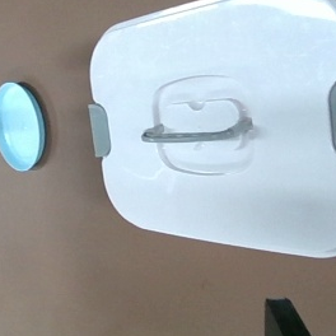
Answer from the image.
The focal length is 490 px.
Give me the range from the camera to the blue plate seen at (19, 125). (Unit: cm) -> 100.3
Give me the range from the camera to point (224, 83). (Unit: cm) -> 45.9
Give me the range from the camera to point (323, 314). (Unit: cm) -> 61.5
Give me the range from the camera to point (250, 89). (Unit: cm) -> 44.1
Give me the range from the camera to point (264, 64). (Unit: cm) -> 42.5
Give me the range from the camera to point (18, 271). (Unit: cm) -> 116.1
